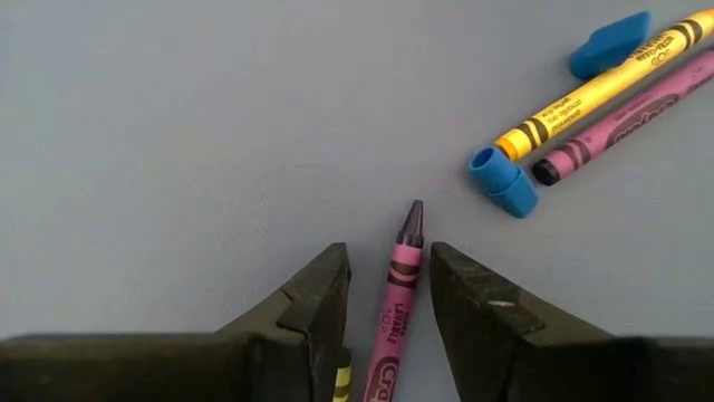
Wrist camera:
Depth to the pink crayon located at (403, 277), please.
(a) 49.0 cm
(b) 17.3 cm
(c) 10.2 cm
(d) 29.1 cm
(c)
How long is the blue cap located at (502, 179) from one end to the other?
2.4 cm.
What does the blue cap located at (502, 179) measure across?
1.2 cm.
